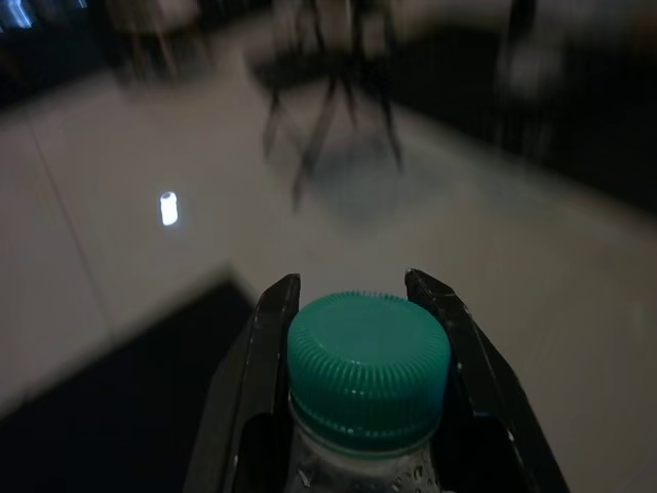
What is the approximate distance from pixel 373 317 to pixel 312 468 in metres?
0.026

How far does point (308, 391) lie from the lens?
0.065 m

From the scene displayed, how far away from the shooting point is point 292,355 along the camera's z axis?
0.225ft

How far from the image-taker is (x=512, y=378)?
0.240 feet

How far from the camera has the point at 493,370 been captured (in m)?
0.072

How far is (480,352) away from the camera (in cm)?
7.4

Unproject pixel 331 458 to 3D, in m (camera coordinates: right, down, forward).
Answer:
(0.000, 0.033, 0.064)

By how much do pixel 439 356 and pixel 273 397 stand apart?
27 millimetres

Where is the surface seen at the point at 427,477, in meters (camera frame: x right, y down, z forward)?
(0.016, 0.038, 0.068)

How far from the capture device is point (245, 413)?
0.209 feet

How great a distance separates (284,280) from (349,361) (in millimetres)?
42

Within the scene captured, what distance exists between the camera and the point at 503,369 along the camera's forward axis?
0.074 meters

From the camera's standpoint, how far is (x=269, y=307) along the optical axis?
0.288ft

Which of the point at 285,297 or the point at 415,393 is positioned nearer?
the point at 415,393

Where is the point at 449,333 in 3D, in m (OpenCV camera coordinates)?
(0.021, 0.016, 0.077)

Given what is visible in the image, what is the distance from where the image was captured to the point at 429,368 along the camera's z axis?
6.6 centimetres

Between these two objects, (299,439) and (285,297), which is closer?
(299,439)

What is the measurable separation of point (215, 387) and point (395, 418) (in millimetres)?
30

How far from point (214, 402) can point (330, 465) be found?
0.021 meters
